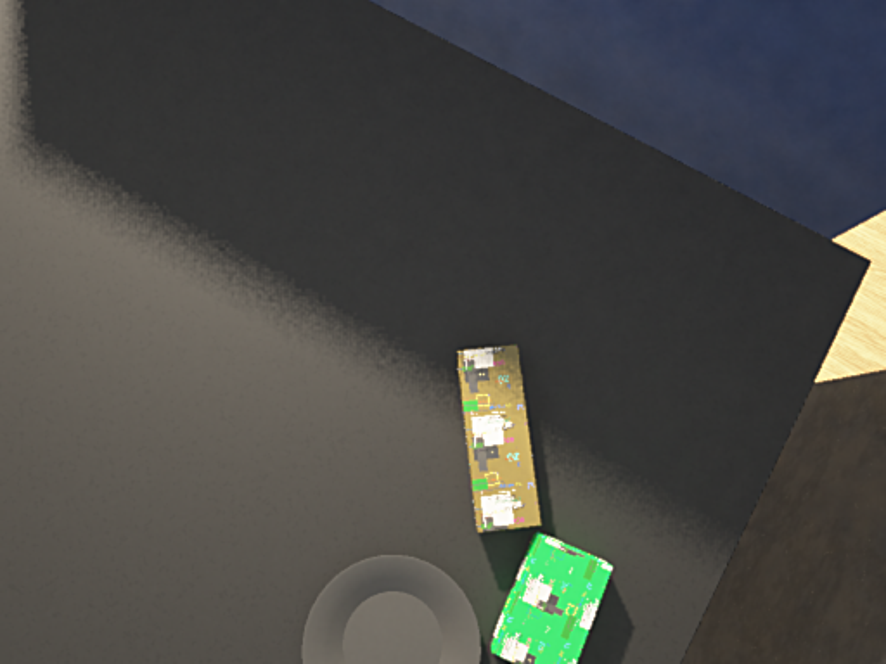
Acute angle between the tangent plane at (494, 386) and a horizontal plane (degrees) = 0
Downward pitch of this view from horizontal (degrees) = 80
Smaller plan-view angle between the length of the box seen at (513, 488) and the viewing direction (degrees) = 7
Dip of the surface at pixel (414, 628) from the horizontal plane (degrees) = 0
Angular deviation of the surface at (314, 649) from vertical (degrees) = 69
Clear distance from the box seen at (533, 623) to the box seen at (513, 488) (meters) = 0.009
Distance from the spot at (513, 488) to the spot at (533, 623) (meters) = 0.140
